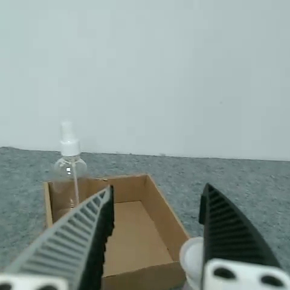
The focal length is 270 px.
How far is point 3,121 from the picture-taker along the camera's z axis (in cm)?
52.3

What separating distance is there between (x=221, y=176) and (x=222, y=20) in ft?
0.958

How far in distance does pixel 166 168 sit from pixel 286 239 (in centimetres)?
24.4

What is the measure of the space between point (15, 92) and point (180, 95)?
0.311 metres

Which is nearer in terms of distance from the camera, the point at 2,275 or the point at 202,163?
the point at 2,275

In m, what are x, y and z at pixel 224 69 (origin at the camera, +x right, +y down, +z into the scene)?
(0.156, -0.148, 0.534)

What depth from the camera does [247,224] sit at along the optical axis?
93 mm

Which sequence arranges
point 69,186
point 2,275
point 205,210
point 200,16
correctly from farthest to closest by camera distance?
point 200,16 → point 69,186 → point 205,210 → point 2,275

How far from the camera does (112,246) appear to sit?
1.151 ft

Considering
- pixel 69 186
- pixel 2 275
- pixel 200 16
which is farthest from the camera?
pixel 200 16

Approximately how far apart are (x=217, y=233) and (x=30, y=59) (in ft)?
1.543

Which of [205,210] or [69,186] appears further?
[69,186]

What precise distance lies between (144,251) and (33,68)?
0.356 meters

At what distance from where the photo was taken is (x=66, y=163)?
346mm

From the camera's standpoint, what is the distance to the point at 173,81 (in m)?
0.532

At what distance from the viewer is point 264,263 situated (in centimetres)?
7.5

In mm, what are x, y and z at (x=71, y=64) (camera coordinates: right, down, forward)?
(-129, -142, 482)

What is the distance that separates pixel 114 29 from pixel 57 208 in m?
0.304

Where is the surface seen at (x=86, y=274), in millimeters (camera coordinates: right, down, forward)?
(-18, 39, 81)

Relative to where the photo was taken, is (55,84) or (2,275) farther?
(55,84)

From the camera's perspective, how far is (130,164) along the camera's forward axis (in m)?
0.568

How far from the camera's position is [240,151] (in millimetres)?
650

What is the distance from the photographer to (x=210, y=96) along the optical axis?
0.563 meters
